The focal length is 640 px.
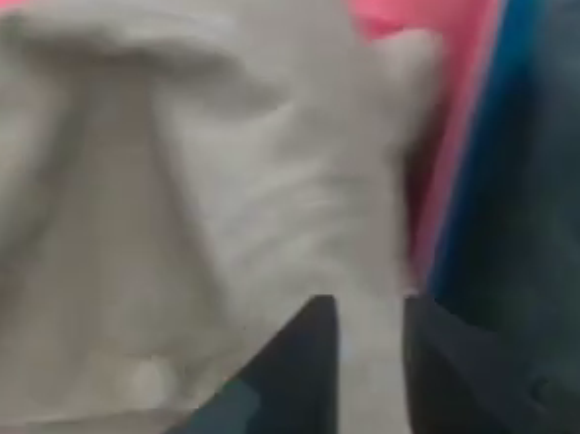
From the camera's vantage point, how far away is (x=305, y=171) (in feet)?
0.53

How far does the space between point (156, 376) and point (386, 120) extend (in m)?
0.11

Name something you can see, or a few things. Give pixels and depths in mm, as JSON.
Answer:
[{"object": "tan hat", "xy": [132, 232], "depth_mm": 192}]

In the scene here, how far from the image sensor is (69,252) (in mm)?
194

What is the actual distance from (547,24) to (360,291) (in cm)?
10.2

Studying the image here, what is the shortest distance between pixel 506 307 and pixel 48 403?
5.61 inches

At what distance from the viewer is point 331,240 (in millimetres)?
156

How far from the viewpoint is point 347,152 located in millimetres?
171

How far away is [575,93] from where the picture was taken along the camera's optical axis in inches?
6.90

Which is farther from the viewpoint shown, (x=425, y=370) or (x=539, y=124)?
(x=539, y=124)

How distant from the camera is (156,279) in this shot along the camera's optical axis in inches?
7.64

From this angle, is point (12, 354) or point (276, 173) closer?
point (276, 173)

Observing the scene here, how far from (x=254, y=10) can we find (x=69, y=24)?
50 millimetres

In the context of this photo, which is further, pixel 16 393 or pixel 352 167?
pixel 16 393

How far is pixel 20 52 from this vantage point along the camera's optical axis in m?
0.17

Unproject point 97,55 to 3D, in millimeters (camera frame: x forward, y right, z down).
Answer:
(172, -51, -43)

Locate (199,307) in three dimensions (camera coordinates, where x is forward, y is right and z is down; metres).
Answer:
(0.195, -0.027, 0.027)

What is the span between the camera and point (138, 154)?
0.616 feet
